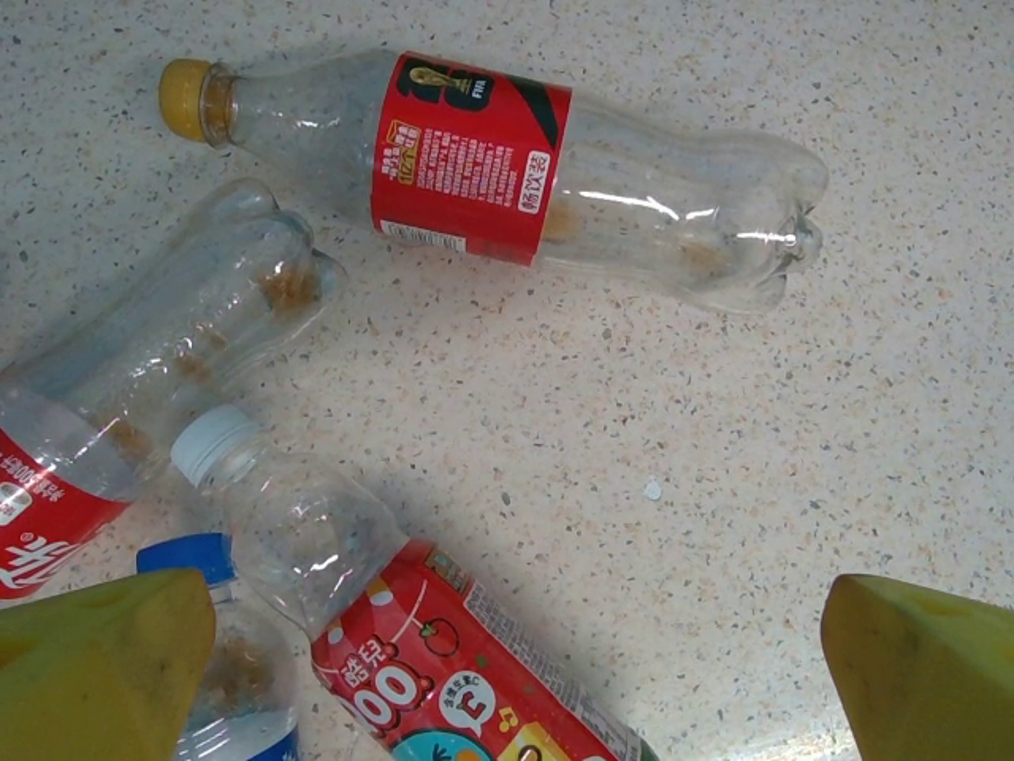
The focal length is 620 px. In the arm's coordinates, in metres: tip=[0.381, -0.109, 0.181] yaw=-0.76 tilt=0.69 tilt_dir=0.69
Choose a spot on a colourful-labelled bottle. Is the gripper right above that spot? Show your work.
Colourful-labelled bottle: at (430, 668)
Going straight down, the gripper lands at: (478, 545)
Error right in the image ≈ -0.016 m
Error up in the image ≈ -0.034 m
Image right, in the arm's axes = (cos(yaw), sin(yaw)) = (cos(-0.76), sin(-0.76)) = (0.725, -0.689)
Image up, in the arm's axes = (-sin(yaw), cos(yaw)) = (0.689, 0.725)
Move = error right × image right + error up × image up = -0.016 × (0.725, -0.689) + (-0.034) × (0.689, 0.725) = (-0.035, -0.014) m
Target = tip + move = (0.381, -0.109) + (-0.035, -0.014) = (0.346, -0.123) m
Length of the move = √((-0.035)² + (-0.014)²) = 0.038 m
Lined up (within 0.02 m)? 0.038 ≥ 0.02, so no
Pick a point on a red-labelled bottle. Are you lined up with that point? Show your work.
Red-labelled bottle: at (523, 167)
Going straight down, the gripper lands at: (478, 545)
Error right in the image ≈ 0.012 m
Error up in the image ≈ 0.131 m
Image right, in the arm's axes = (cos(yaw), sin(yaw)) = (cos(-0.76), sin(-0.76)) = (0.725, -0.689)
Image up, in the arm's axes = (-sin(yaw), cos(yaw)) = (0.689, 0.725)
Move = error right × image right + error up × image up = 0.012 × (0.725, -0.689) + 0.131 × (0.689, 0.725) = (0.099, 0.087) m
Target = tip + move = (0.381, -0.109) + (0.099, 0.087) = (0.480, -0.022) m
Length of the move = √(0.099² + 0.087²) = 0.132 m
Lined up (within 0.02 m)? 0.132 ≥ 0.02, so no
